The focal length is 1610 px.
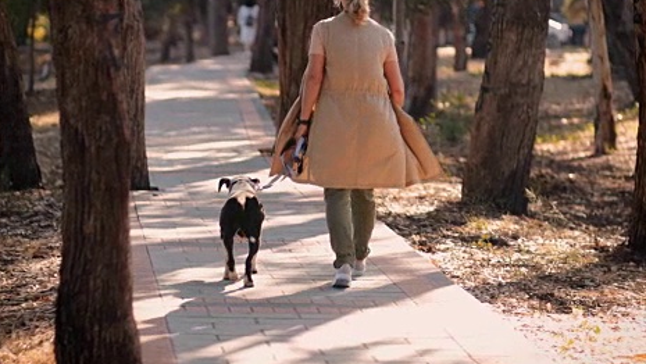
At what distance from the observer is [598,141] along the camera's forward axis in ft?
67.8

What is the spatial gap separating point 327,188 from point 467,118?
15.5 metres

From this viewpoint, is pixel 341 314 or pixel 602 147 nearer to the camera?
pixel 341 314

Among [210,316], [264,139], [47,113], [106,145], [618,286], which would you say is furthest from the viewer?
[47,113]

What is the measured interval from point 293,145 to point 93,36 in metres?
2.79

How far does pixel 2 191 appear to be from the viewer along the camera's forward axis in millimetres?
15062

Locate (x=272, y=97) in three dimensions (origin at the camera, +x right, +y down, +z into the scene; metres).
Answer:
(-0.86, -1.45, 27.71)

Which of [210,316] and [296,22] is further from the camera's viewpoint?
[296,22]

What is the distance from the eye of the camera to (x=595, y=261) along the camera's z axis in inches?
456

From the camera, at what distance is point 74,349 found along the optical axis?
22.2 feet

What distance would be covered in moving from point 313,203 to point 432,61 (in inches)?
527

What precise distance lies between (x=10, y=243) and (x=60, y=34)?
5.56m

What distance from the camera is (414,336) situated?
8.01 metres

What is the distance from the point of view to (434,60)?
2634cm

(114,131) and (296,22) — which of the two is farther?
(296,22)

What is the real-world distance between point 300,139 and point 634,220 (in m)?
3.52

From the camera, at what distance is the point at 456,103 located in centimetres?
2855

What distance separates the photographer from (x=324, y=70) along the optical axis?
9150mm

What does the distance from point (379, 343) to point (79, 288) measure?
1719 millimetres

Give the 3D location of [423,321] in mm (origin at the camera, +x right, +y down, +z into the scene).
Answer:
(522, 729, 8405)

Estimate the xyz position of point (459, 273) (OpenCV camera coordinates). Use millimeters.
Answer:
(898, 600, 10621)

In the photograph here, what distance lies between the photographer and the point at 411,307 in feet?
28.8

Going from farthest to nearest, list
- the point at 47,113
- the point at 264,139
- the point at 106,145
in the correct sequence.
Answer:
the point at 47,113 → the point at 264,139 → the point at 106,145
